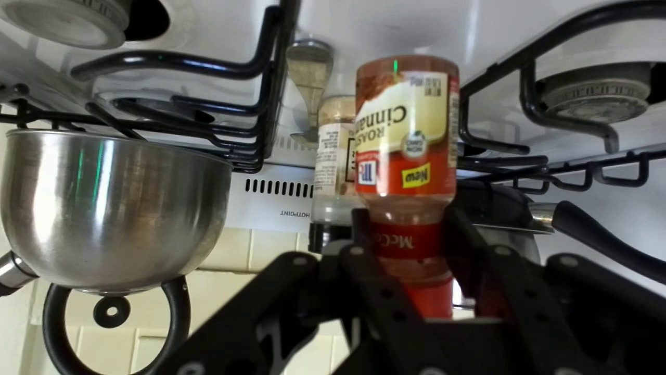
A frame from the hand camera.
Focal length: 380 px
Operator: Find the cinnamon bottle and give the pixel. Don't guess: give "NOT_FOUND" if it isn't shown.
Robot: (406, 136)
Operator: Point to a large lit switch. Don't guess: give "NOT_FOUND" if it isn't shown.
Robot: NOT_FOUND
